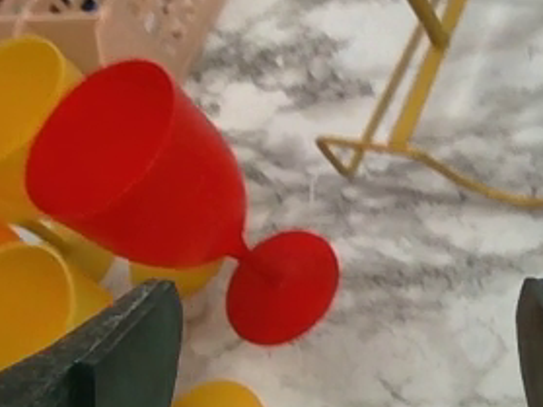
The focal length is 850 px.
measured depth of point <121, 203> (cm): 36
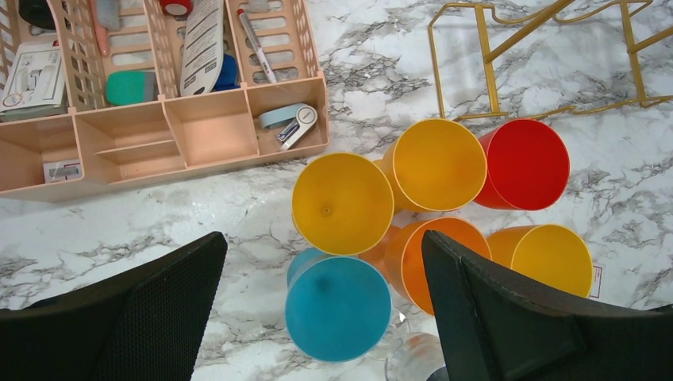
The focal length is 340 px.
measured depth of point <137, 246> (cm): 40
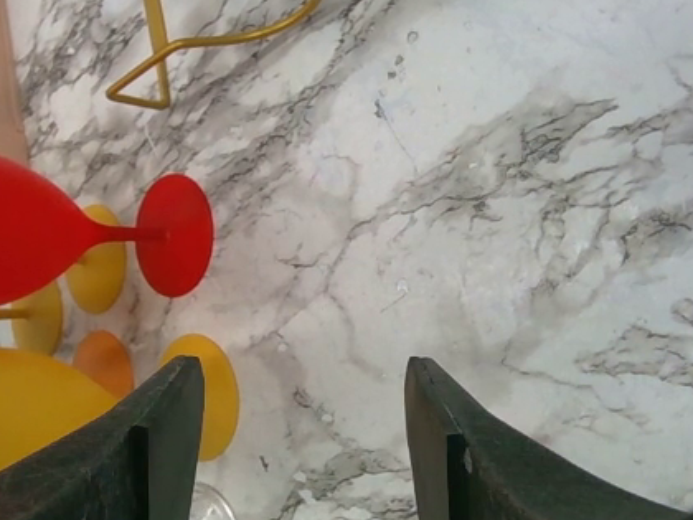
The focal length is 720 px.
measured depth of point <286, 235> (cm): 38
